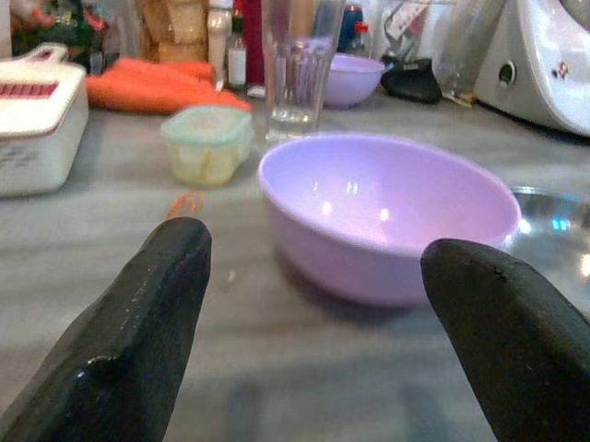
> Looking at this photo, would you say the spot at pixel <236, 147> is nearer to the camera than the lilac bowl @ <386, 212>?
no
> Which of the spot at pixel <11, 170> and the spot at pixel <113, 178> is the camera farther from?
the spot at pixel <113, 178>
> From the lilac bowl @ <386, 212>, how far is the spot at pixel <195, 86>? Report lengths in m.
approx. 0.343 meters
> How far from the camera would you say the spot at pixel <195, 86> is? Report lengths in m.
approx. 0.485 meters
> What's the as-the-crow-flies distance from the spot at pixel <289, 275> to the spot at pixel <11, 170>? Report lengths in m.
approx. 0.205 meters
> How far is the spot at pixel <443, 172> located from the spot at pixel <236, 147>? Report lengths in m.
approx. 0.161 meters
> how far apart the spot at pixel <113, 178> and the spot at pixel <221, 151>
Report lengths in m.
approx. 0.098 meters
